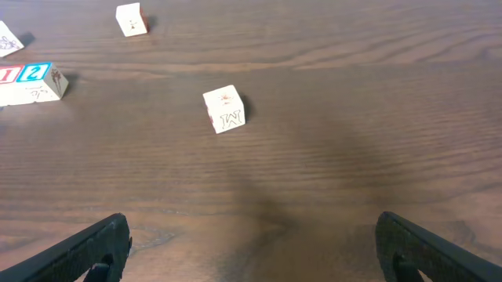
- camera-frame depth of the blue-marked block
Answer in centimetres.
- 26.9 centimetres
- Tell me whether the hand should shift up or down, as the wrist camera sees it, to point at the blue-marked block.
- Up
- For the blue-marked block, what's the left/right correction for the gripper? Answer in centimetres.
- Left by 23.1 centimetres
